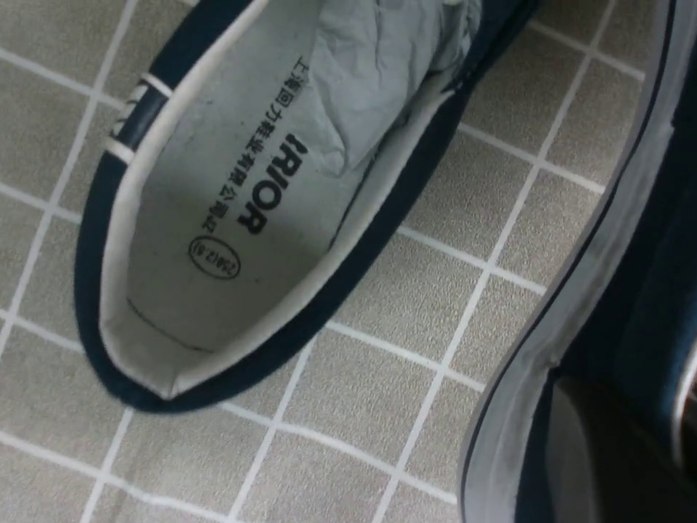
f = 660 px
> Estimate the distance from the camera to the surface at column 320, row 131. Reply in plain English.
In camera coordinates, the surface at column 320, row 131 has a depth of 8.3 inches.
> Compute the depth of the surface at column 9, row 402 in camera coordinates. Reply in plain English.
The depth at the surface at column 9, row 402 is 8.9 inches.
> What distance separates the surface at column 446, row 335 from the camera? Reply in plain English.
The distance between the lens and the surface at column 446, row 335 is 9.2 inches.
